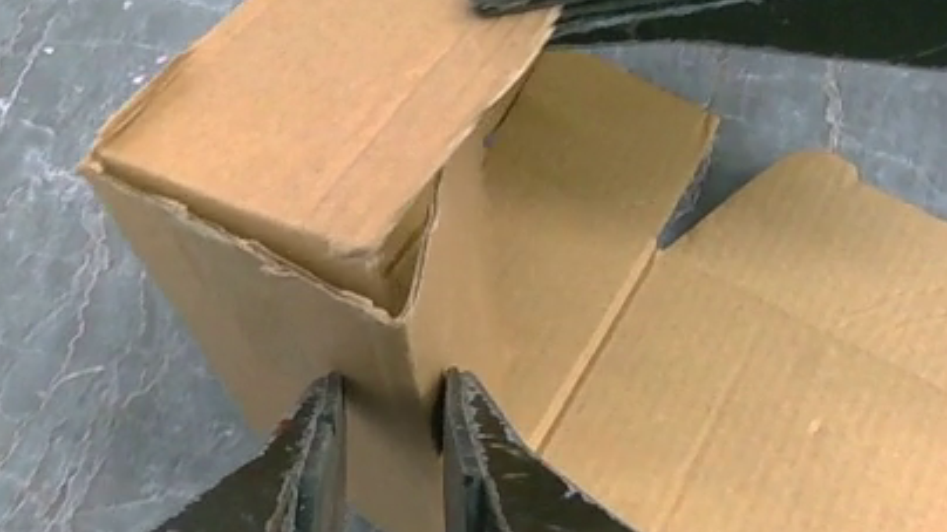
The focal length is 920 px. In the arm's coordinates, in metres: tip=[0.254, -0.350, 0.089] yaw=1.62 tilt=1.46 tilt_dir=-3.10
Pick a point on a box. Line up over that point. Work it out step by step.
Box: pixel (380, 191)
Going straight down, the gripper lands at: (393, 401)
Offset right in the image ≈ 0.000 m
Offset up in the image ≈ 0.012 m
Image right, in the arm's axes = (cos(yaw), sin(yaw)) = (cos(1.62), sin(1.62)) = (-0.049, 0.999)
Image up, in the arm's axes = (-sin(yaw), cos(yaw)) = (-0.999, -0.049)
Move = offset right × image right + offset up × image up = 0.000 × (-0.049, 0.999) + 0.012 × (-0.999, -0.049) = (-0.012, -0.001) m
Goal = tip + move = (0.254, -0.350) + (-0.012, -0.001) = (0.242, -0.351) m
Length of the move = √((-0.012)² + (-0.001)²) = 0.012 m
Lined up before moving (within 0.02 m)? 0.012 < 0.02, so yes
